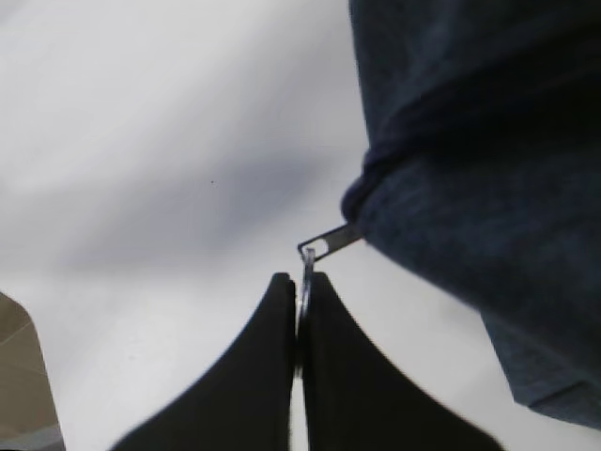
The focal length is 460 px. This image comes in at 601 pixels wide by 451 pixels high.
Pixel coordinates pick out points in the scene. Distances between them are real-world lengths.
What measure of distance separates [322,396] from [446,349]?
0.135 meters

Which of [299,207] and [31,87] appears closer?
[299,207]

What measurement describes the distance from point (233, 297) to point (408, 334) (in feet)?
0.282

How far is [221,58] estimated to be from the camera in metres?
0.291

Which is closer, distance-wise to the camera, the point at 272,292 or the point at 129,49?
the point at 272,292

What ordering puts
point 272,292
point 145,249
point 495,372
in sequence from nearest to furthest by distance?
1. point 272,292
2. point 495,372
3. point 145,249

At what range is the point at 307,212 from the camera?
229mm

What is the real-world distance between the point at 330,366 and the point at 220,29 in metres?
0.272

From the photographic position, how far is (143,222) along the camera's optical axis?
0.260 m

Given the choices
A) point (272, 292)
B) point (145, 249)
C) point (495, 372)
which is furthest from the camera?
point (145, 249)

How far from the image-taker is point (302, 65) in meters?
0.267

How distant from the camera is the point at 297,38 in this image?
0.910 ft

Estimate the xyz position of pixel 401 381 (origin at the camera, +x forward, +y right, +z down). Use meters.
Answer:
(0.073, 0.016, 0.027)

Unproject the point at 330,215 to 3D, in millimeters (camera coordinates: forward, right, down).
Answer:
(225, 13, 4)

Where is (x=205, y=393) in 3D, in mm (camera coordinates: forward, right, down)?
(70, -15, 28)

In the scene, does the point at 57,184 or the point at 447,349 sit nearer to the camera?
the point at 447,349

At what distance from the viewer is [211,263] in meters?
0.239

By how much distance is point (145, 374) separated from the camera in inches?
9.06

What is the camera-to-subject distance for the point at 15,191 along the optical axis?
0.303m

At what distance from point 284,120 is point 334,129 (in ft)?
0.101

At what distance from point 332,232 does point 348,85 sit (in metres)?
0.085

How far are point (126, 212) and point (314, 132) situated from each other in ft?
0.385

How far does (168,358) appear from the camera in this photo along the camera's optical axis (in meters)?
0.229
